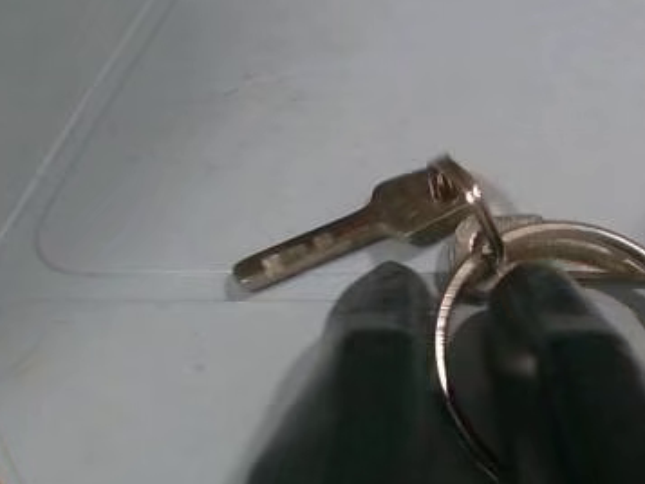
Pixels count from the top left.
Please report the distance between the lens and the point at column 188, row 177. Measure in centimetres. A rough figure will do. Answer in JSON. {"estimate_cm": 13}
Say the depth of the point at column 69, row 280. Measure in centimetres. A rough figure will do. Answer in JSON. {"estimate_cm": 12}
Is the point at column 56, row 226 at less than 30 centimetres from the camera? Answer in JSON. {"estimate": true}
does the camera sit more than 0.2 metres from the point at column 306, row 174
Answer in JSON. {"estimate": false}
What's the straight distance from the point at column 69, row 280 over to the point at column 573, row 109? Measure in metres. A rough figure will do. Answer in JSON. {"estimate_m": 0.09}
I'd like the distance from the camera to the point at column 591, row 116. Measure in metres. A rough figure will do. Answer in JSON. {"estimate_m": 0.12}
